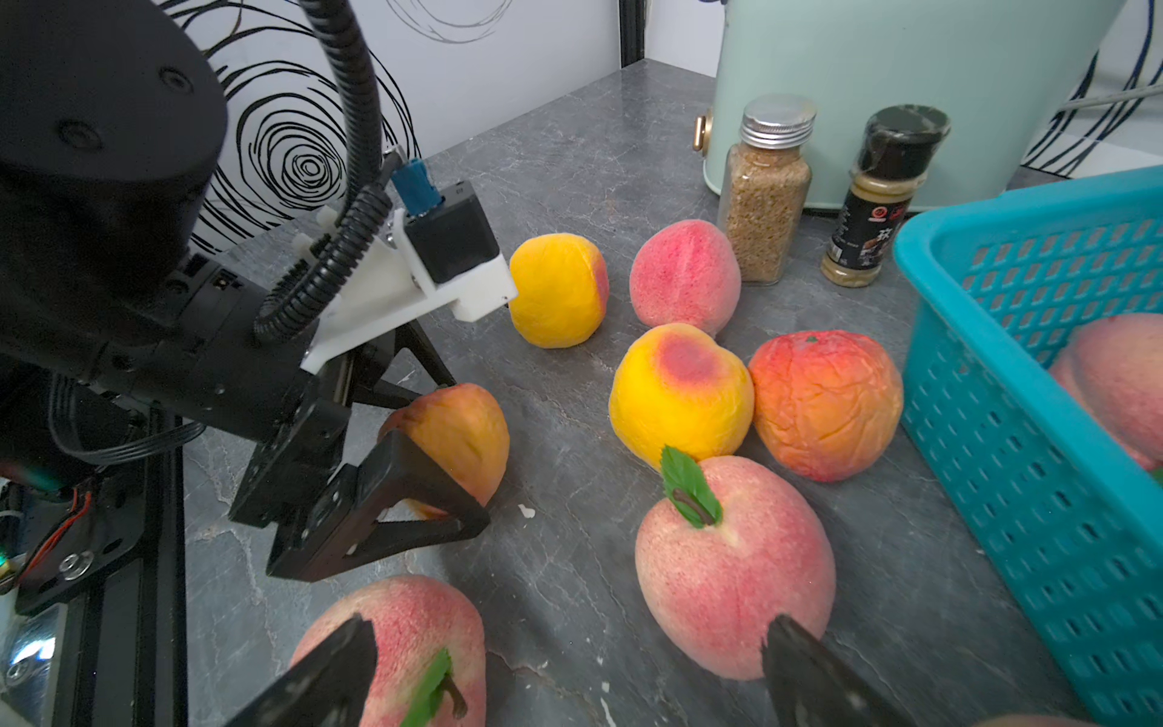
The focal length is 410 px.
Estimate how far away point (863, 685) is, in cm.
6.8
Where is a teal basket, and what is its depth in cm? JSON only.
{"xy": [1027, 263], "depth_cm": 19.9}
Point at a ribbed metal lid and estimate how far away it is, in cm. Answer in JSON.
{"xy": [781, 114], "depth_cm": 24.7}
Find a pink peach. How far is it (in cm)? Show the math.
Pixel: (684, 274)
Opposite edges: (632, 266), (740, 283)
Apparent span = √((740 - 632)² + (283 - 266)²) = 109 px
True span ≈ 6.9 cm
Depth = focal length · true span / apparent span = 410 · 6.9 / 109 = 26.0 cm
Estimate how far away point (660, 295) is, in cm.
26.3
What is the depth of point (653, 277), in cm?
26.2
